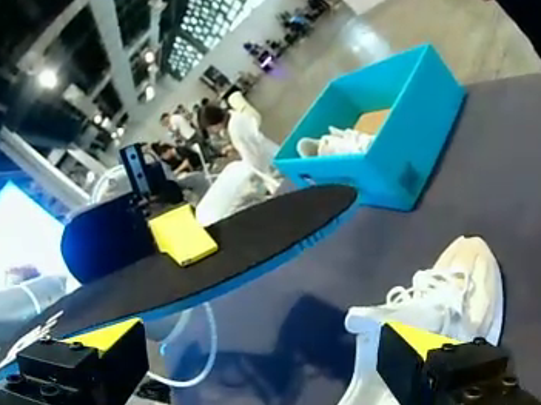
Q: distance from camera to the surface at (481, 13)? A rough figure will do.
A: 2.2 meters
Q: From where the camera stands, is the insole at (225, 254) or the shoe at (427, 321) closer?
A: The insole
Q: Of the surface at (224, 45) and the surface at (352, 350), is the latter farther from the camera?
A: No
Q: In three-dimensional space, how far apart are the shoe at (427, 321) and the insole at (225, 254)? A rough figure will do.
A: 0.2 meters
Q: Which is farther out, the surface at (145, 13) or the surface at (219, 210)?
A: The surface at (145, 13)
